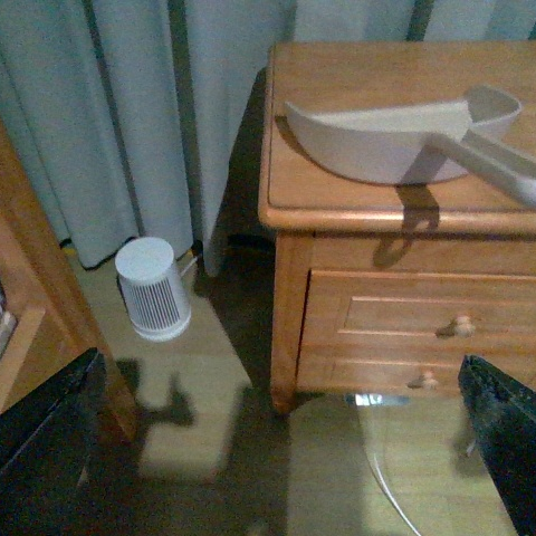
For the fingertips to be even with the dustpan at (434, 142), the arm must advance 29.4 cm.
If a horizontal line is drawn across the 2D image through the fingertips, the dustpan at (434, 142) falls above it.
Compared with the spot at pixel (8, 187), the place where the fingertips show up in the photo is lower.
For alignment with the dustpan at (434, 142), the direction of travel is right.
